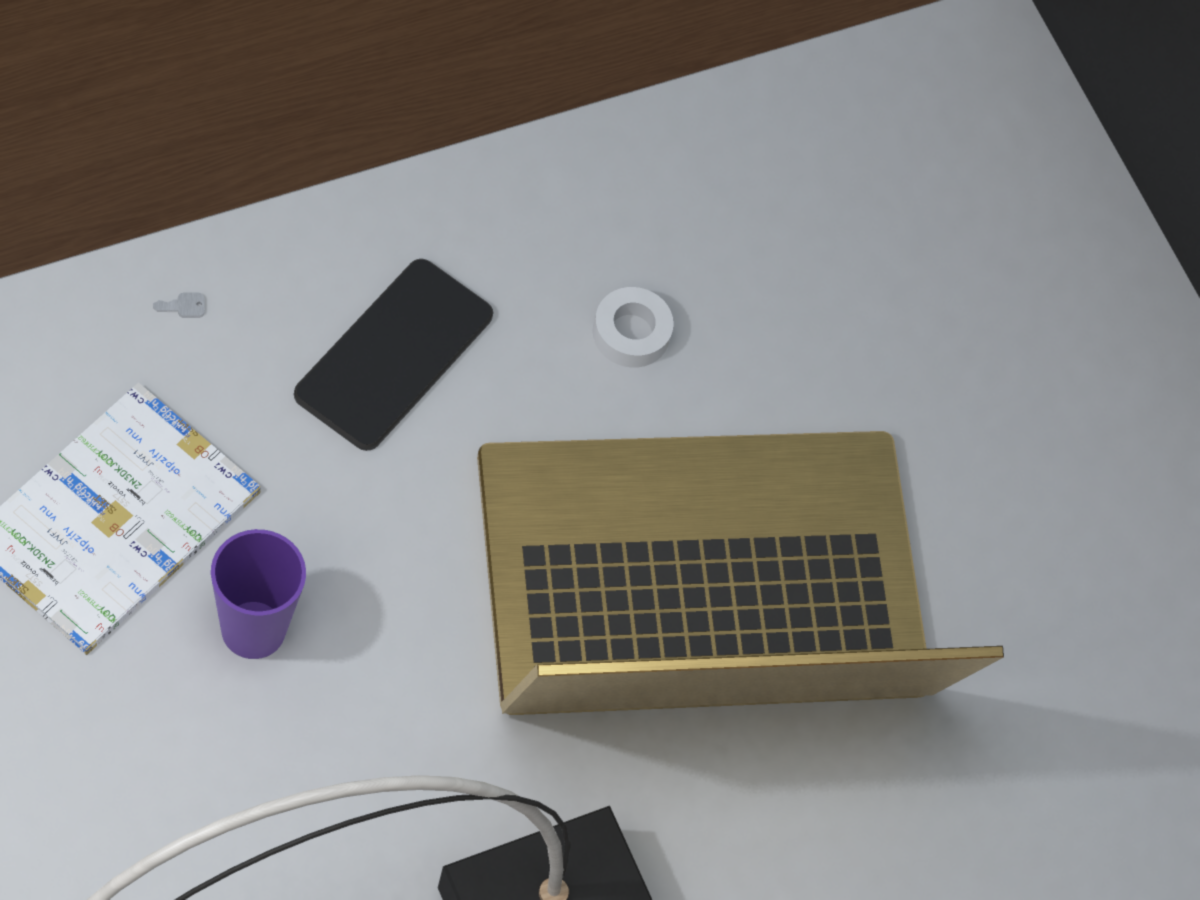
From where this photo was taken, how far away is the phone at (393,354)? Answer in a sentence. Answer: Measured from the camera, the phone at (393,354) is 2.48 m away.
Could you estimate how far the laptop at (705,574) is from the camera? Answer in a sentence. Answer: The depth of the laptop at (705,574) is 2.42 m.
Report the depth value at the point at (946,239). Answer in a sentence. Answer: The range from the camera to the point at (946,239) is 2.60 m.
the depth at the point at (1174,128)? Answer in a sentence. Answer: The point at (1174,128) is at a depth of 2.56 m.
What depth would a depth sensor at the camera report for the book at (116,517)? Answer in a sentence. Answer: Along the camera's viewing axis, the book at (116,517) is 2.39 m out.
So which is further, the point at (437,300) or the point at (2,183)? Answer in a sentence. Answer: When the point at (437,300) and the point at (2,183) are compared by camera distance, the farther is the point at (2,183).
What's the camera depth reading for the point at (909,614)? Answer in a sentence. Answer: Along the camera's viewing axis, the point at (909,614) is 2.43 m out.
